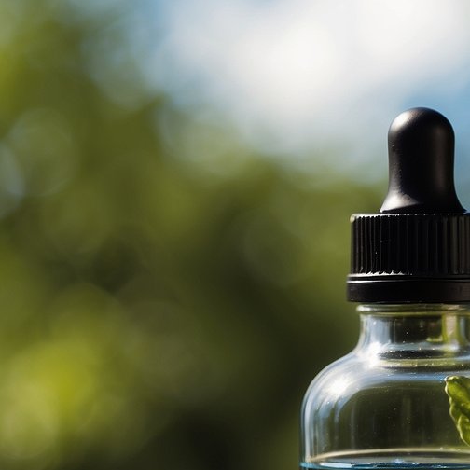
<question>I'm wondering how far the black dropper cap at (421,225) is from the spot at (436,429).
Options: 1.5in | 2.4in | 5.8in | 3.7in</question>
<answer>1.5in</answer>
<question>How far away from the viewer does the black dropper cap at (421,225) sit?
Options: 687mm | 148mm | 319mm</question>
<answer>319mm</answer>
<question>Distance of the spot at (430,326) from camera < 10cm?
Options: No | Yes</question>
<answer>No</answer>
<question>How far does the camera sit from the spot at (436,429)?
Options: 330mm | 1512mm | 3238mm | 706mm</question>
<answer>330mm</answer>
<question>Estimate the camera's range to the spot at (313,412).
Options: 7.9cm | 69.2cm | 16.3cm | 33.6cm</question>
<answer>33.6cm</answer>
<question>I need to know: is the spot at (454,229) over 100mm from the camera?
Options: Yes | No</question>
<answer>Yes</answer>
